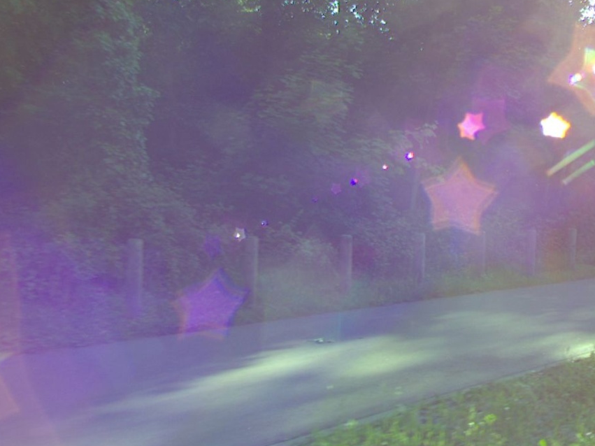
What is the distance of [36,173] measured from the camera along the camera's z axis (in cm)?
1459

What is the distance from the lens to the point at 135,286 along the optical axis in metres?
8.36

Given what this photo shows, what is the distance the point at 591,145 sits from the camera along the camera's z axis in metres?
17.9

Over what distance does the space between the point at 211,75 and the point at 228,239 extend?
1226 cm

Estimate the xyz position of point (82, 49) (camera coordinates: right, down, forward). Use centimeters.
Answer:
(-292, -225, 925)

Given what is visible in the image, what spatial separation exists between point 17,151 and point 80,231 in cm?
651

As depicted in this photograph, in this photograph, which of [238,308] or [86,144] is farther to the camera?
[86,144]

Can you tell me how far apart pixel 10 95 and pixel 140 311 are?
9704 millimetres

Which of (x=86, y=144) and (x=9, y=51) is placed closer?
(x=86, y=144)

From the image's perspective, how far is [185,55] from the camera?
844 inches

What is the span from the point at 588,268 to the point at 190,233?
8392mm

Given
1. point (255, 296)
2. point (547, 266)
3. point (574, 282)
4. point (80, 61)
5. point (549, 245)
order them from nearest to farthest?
point (255, 296)
point (80, 61)
point (574, 282)
point (547, 266)
point (549, 245)

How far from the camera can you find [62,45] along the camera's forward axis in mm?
9265

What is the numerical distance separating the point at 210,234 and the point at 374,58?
7.80 meters

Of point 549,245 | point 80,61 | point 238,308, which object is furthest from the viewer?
point 549,245

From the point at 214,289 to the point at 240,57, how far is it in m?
11.4

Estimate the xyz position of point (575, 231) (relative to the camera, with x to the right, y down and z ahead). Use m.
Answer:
(5.45, 0.15, 13.79)

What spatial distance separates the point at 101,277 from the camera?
857 cm

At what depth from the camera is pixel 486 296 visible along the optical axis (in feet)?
33.7

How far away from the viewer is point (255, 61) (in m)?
19.8

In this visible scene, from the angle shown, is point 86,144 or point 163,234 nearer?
point 163,234

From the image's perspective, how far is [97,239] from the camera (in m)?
8.55

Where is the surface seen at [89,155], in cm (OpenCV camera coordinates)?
(-293, -91, 970)
